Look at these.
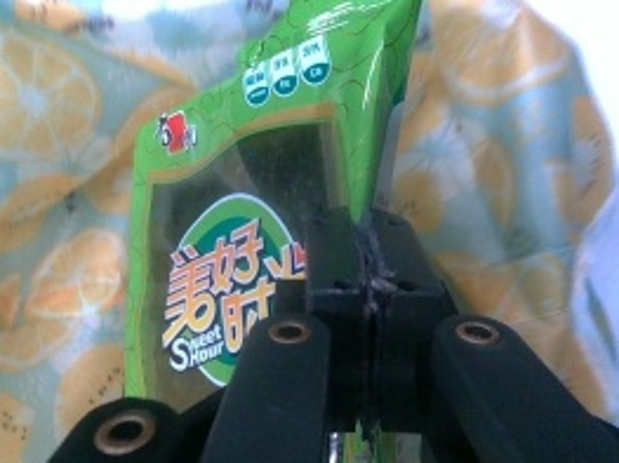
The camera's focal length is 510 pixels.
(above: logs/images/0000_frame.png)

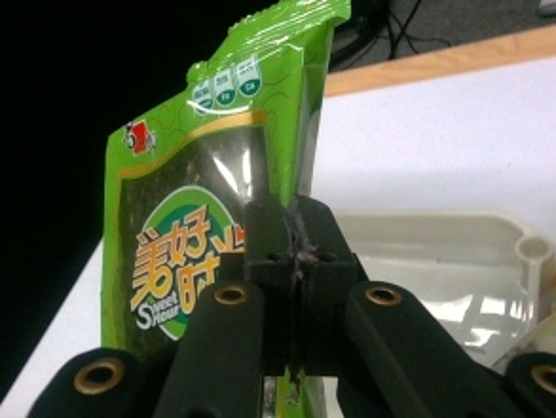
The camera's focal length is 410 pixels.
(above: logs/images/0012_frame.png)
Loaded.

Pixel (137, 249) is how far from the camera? 15.6 cm
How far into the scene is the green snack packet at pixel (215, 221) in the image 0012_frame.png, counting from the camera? 12.5 cm
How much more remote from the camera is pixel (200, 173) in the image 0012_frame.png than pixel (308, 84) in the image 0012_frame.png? 2.6 cm
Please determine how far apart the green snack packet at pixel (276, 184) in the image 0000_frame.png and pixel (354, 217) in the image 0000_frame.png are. 3.1 cm
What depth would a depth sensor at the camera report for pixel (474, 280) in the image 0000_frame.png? 13.9 cm
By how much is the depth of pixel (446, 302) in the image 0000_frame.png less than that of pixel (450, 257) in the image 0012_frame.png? 20.0 cm
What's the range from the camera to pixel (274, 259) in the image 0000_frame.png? 12.6 cm
